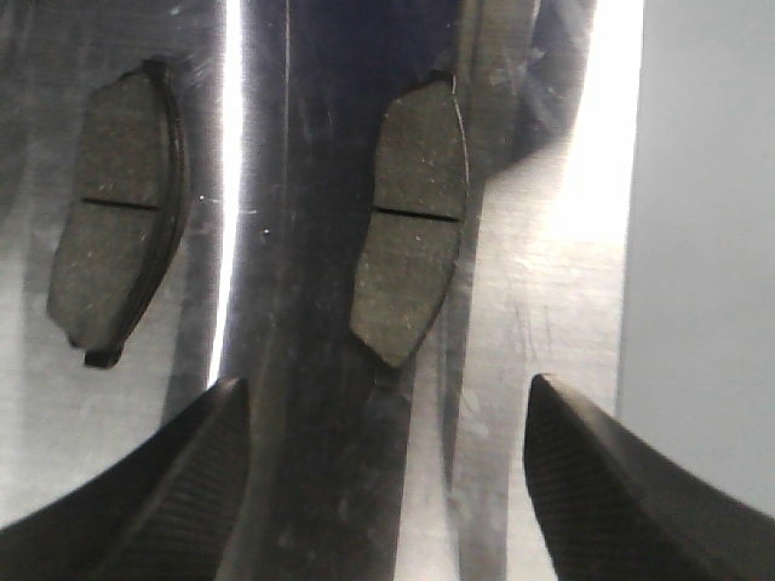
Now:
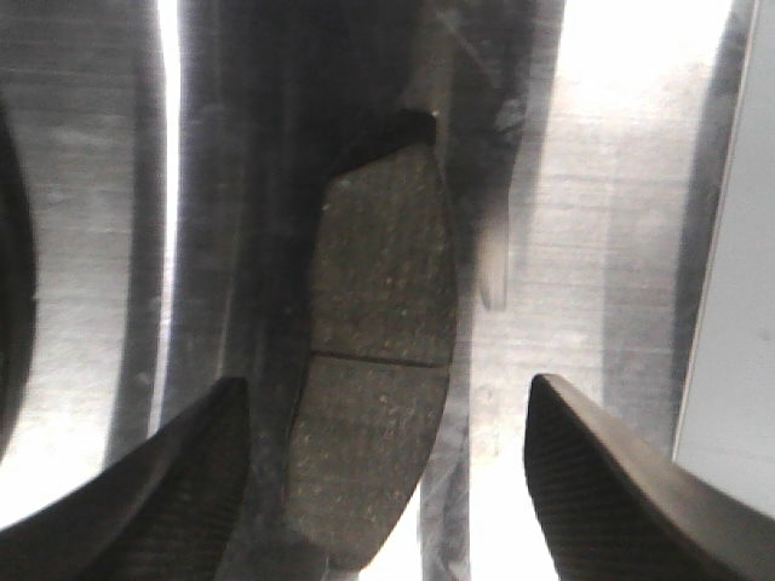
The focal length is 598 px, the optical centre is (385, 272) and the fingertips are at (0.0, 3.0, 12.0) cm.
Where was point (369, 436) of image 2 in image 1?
[408, 264]
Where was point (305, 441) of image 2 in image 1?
[366, 267]
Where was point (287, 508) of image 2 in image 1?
[351, 318]
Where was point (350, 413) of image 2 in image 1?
[396, 248]
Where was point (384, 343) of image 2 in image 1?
[419, 200]
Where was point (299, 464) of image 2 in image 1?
[361, 283]
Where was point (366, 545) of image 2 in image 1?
[404, 346]
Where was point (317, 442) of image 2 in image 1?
[374, 268]
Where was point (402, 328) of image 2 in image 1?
[431, 191]
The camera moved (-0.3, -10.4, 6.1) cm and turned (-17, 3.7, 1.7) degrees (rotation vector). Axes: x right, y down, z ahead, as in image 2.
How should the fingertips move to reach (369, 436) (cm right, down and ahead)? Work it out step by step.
In image 1: (408, 264)
Lens distortion: small
Corrected for the turn = (408, 264) rotated by (17, -3.7, -1.7) degrees = (366, 80)
Parallax in y = 80 - 436 = -356 px
Pixels from centre = 80 - 272 = -192 px
Depth = (focal length * move down - pixels from centre * move ahead) / parallax = (598 * (-10.4) - (-192) * 6.1) / (-356) = (-6219.2 - (-1171.2)) / (-356) = -5048 / (-356) = 14.2 cm
Right of the camera = (x - centre x) * depth / focal length = (369 - 385) * 14.2 / 598 = -0.4 cm
Down from the camera = (y - centre y) * depth / focal length = (436 - 272) * 14.2 / 598 = 3.9 cm
From the fingertips = (right, down, depth) - fingertips = (-0.4, 3.9, 14.2) - (0.0, 3.0, 12.0) = (-0.4, 0.9, 2.2) cm
Between the fingers? no
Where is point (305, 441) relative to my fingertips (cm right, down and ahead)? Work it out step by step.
In image 1: (366, 267)
Lens distortion: small
Corrected for the turn = (366, 267) rotated by (17, -3.7, -1.7) degrees = (322, 84)
Parallax in y = 84 - 441 = -357 px
Pixels from centre = 84 - 272 = -188 px
Depth = (focal length * move down - pixels from centre * move ahead) / parallax = (598 * (-10.4) - (-188) * 6.1) / (-357) = (-6219.2 - (-1146.8)) / (-357) = -5072.4 / (-357) = 14.2 cm
Right of the camera = (x - centre x) * depth / focal length = (305 - 385) * 14.2 / 598 = -1.9 cm
Down from the camera = (y - centre y) * depth / focal length = (441 - 272) * 14.2 / 598 = 4.0 cm
From the fingertips = (right, down, depth) - fingertips = (-1.9, 4.0, 14.2) - (0.0, 3.0, 12.0) = (-1.9, 1.0, 2.2) cm
Between the fingers? no
